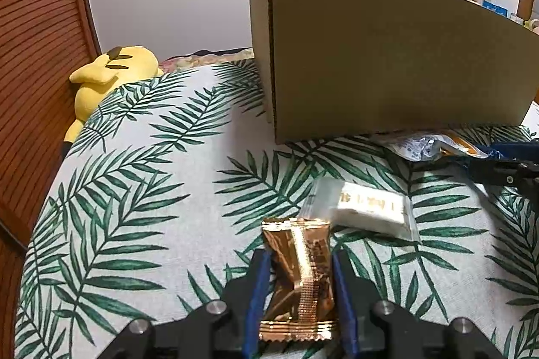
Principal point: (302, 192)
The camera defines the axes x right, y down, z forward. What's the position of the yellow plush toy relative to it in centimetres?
[-61.4, -43.3, 68.2]

